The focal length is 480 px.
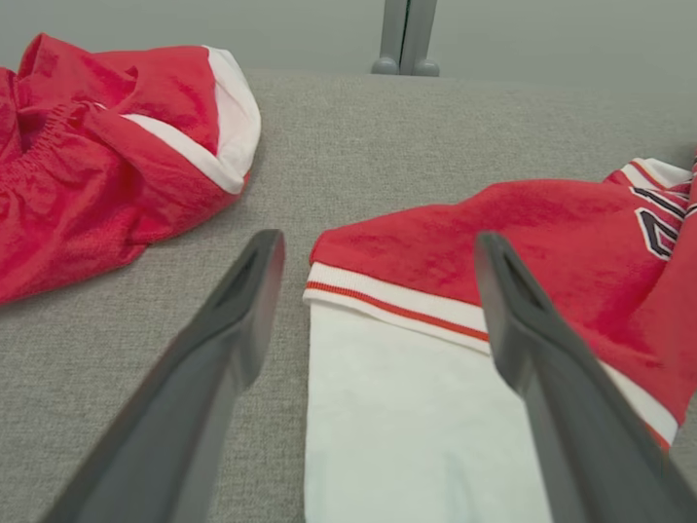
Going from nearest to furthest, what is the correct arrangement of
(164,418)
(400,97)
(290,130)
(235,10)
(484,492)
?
(164,418) < (484,492) < (290,130) < (400,97) < (235,10)

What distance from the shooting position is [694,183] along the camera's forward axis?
230 mm

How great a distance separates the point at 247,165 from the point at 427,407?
16.0 cm

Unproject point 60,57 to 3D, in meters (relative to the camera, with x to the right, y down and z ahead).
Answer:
(-0.156, -0.111, 0.251)

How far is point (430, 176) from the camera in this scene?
29.0cm

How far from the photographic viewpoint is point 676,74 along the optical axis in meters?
0.75

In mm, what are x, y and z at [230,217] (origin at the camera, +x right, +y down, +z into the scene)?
(-63, -24, 256)

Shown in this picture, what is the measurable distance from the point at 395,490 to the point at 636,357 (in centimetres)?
10.3

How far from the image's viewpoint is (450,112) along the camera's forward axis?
35.3 cm

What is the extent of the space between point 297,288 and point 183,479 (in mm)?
166

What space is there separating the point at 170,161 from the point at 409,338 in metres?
0.13

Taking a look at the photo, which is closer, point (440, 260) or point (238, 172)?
point (440, 260)

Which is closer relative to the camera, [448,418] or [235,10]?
[448,418]

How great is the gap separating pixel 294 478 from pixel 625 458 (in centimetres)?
14.1

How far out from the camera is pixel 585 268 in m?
0.20

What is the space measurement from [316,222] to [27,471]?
0.16m

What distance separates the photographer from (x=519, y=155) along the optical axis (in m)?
0.31

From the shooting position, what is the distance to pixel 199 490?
0.07 meters

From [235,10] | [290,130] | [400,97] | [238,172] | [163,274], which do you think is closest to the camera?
[163,274]

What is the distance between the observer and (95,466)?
0.06 m

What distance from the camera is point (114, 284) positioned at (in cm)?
22.5

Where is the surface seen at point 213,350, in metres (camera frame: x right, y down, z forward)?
(-0.021, 0.014, 0.075)
